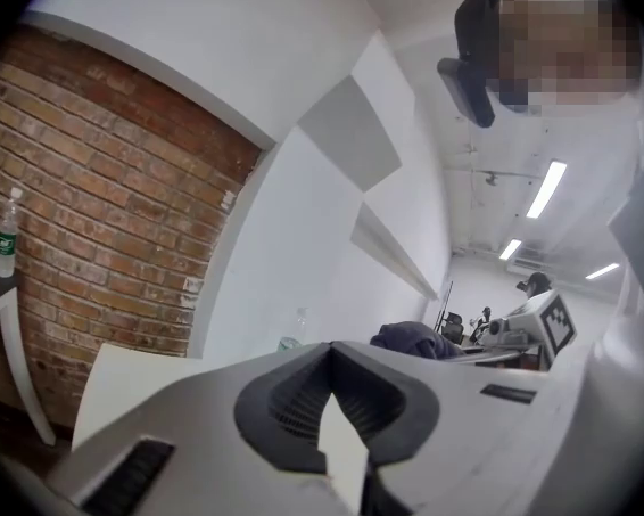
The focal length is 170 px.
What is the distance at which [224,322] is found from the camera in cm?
40.6

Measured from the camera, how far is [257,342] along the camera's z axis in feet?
1.571

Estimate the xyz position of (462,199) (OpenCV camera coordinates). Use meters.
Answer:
(2.545, -1.053, 2.488)

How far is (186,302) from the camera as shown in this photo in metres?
0.472

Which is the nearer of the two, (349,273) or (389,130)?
(389,130)

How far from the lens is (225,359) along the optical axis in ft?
1.346

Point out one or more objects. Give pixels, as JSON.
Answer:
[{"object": "brick wall", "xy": [97, 199]}, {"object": "cloth", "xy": [414, 338]}]

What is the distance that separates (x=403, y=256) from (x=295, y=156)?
135.9 centimetres

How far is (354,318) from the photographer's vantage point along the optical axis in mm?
1258

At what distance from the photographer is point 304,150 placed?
19.08 inches

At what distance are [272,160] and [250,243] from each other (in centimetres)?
24.3

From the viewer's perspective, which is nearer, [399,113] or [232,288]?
[232,288]

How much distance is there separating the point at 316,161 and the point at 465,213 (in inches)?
146.35

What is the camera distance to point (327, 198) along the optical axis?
0.591m

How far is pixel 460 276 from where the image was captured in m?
3.914

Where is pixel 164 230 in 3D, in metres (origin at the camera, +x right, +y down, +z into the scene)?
(-0.473, -0.082, 0.400)

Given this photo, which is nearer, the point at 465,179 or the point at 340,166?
the point at 340,166

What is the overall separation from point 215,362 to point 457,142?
9.677 feet
